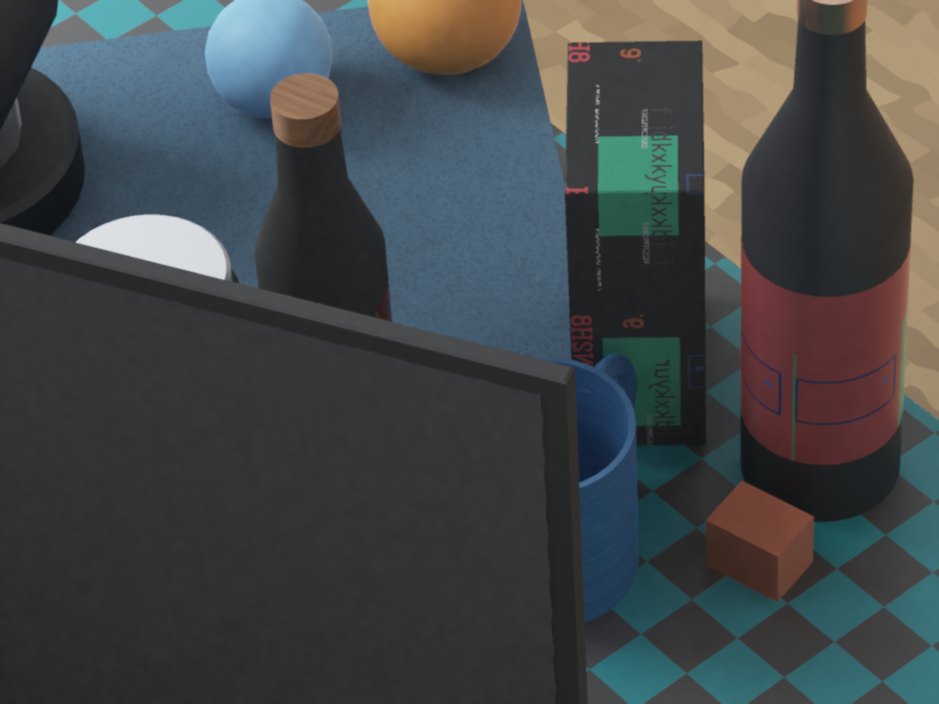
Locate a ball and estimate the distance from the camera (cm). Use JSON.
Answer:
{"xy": [264, 50], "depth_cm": 202.2}

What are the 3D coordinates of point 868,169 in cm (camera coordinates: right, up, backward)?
(17.4, 7.9, -171.7)

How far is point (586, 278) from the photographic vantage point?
5.954ft

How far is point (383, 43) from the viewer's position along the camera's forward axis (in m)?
2.068

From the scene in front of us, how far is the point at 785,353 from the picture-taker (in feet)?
5.852

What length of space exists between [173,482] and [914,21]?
1.704 metres

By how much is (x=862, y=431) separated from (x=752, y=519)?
6.5cm

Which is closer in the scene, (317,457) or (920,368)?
(317,457)

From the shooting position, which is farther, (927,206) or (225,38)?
(927,206)

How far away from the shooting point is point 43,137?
2016mm

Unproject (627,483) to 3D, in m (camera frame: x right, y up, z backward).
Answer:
(0.071, -0.059, -1.783)

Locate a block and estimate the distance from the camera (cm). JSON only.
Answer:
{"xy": [759, 541], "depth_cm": 180.9}

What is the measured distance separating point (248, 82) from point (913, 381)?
0.859m

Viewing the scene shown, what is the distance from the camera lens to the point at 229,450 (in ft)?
4.525

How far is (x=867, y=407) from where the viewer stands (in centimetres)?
180.8

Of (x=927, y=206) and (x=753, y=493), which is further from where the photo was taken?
(x=927, y=206)

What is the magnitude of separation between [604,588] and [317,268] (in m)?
0.199

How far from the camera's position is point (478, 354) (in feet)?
4.258

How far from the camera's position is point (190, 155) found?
6.737 ft
